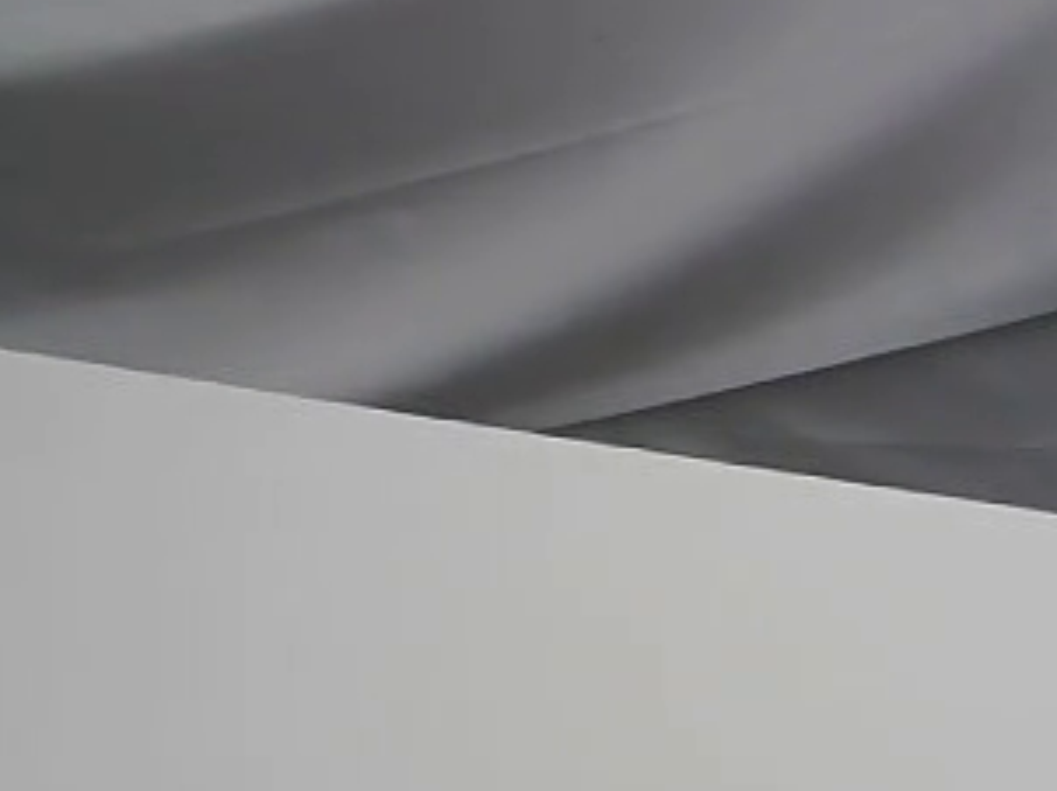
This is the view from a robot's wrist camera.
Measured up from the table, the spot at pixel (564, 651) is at 0 mm.
